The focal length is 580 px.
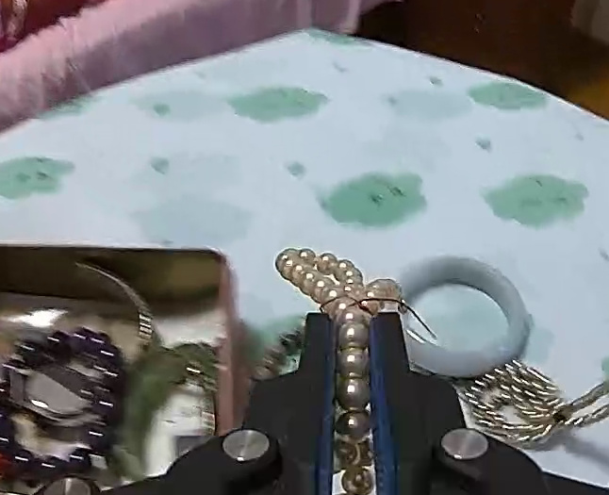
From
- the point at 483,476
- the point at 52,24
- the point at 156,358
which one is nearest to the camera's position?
the point at 483,476

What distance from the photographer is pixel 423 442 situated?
3.35 inches

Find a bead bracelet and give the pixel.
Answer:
(56,402)

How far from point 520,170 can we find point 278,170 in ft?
0.539

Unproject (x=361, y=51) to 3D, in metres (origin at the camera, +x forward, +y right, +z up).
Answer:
(0.478, 0.048, 0.168)

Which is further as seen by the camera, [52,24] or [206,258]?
[52,24]

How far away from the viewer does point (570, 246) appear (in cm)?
32.7

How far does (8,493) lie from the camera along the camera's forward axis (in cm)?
21.4

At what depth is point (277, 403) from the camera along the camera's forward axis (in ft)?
0.314

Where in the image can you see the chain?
[538,397]

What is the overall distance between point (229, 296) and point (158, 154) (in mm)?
172

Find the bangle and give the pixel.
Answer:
(467,313)

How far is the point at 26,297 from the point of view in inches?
11.45

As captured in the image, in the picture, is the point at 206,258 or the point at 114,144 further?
the point at 114,144

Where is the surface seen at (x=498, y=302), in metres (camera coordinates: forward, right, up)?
(0.301, 0.104, -0.031)

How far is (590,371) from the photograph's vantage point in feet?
0.876

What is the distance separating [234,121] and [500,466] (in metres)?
0.364

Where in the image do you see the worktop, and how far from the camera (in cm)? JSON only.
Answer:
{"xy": [434, 134], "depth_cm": 40.2}

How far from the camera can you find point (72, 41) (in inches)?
33.99

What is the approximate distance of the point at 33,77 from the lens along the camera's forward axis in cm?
81.0

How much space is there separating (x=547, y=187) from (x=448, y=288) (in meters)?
0.115
